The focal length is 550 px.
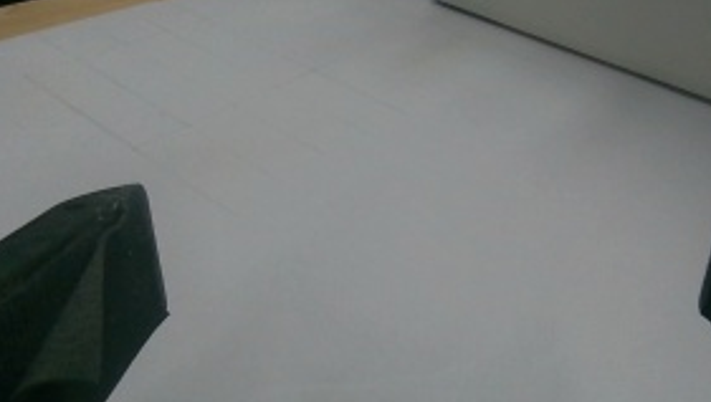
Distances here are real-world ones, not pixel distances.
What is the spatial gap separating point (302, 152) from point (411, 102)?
8.9 centimetres

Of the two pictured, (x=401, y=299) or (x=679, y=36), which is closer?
(x=401, y=299)

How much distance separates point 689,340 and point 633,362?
0.108 ft

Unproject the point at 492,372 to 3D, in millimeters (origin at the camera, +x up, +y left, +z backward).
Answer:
(-70, -56, -215)

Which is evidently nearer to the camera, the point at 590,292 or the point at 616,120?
the point at 590,292

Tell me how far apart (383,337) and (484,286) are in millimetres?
55

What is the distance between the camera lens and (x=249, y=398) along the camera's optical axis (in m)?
0.206

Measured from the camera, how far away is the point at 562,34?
438 millimetres

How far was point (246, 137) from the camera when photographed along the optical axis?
0.334 m

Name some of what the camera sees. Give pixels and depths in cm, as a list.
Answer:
- white bin (679, 6): 37.6 cm

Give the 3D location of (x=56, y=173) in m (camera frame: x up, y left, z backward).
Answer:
(0.014, 0.155, -0.302)

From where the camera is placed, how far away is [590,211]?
291mm

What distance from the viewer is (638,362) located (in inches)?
8.62

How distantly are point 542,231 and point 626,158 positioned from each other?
10.0 centimetres

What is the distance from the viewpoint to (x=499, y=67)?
0.414 metres

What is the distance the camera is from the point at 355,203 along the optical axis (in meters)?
0.291

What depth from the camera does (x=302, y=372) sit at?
0.705ft
